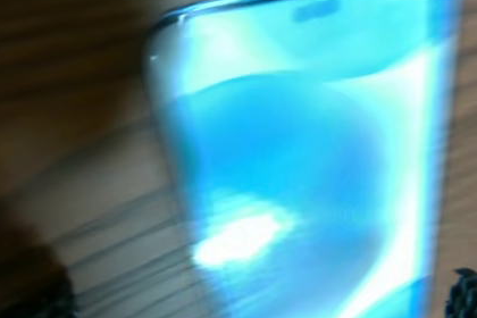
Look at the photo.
**How does the arm need to move the fingertips, in the gripper frame, to reach the phone near [299, 76]? Give it in centimetres. A rough figure will do. Reply in plain English.**
In the end effector's own frame, reaching the phone near [299, 76] takes a move of 1 cm to the right, 5 cm up and 2 cm forward.

